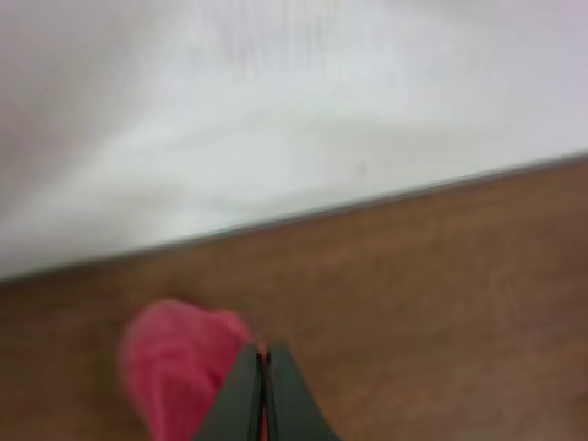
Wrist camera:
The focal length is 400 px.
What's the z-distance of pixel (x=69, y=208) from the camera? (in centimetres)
15.9 centimetres
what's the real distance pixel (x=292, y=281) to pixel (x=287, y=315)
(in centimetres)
1.7 centimetres
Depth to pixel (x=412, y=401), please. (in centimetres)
17.5 centimetres
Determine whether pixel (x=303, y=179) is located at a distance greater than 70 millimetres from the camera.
Yes
